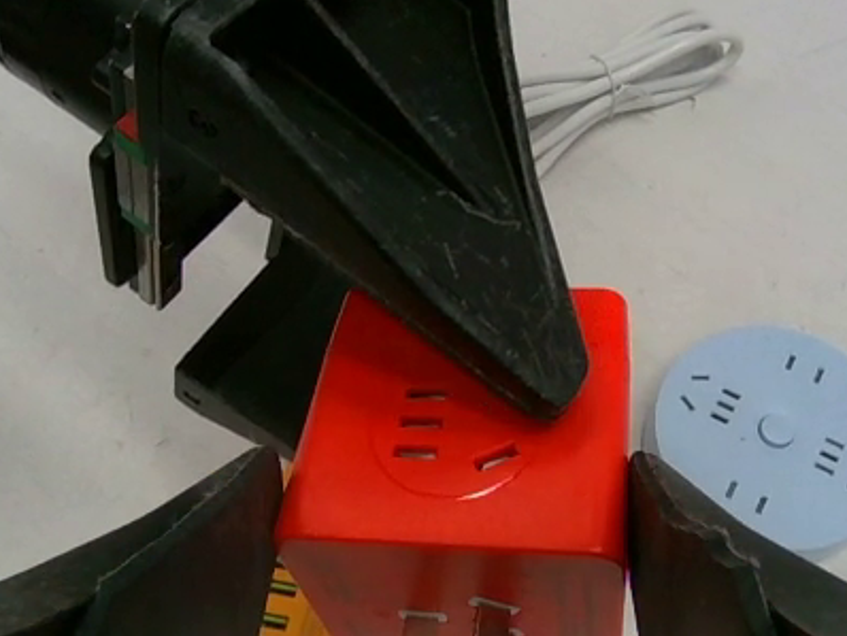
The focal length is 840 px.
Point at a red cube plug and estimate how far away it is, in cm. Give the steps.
Position in the image: (452, 528)
Opposite edges: (284, 509), (624, 509)
Apparent size = 624 − 284 = 340 px
Real size ≈ 5.5 cm
Distance from the camera = focal length × real size / apparent size = 840 × 5.5 / 340 = 13.6 cm
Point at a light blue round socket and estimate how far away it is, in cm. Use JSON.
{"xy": [773, 422], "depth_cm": 34.0}
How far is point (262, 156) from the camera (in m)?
0.12
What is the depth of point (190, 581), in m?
0.10
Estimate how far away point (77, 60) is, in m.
0.17
